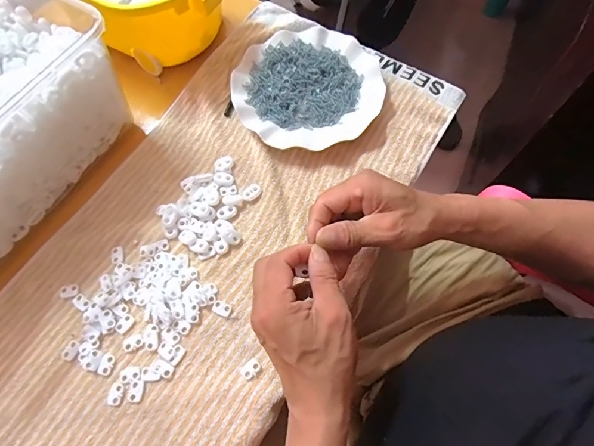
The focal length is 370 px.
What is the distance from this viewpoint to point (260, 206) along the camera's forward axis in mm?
413

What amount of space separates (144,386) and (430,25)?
1462mm

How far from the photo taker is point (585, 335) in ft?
0.968

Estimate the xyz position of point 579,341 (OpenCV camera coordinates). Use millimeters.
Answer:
(223, 93, 290)

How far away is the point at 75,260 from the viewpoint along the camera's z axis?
0.393m

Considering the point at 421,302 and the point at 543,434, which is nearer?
the point at 543,434

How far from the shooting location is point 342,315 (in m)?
0.273

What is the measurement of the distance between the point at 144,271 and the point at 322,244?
0.196m

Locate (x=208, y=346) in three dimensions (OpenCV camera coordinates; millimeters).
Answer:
(-85, 119, 355)

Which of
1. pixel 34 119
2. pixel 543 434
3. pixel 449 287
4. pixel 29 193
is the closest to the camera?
pixel 543 434

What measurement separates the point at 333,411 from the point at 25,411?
0.286 m

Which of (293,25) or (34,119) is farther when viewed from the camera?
(293,25)

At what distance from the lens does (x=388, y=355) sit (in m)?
0.398

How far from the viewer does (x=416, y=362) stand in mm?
350

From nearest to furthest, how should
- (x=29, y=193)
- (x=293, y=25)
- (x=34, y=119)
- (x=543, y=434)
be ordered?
(x=543, y=434) → (x=34, y=119) → (x=29, y=193) → (x=293, y=25)

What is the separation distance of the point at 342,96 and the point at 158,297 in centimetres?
31.6

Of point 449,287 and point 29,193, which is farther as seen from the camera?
point 449,287

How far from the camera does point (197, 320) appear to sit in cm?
36.3

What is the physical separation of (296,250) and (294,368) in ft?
0.294

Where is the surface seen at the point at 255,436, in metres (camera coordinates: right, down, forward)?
(-0.037, 0.190, 0.328)

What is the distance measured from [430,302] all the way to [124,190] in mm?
377

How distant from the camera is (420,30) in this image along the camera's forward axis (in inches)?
53.35

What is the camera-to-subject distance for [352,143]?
42.8cm
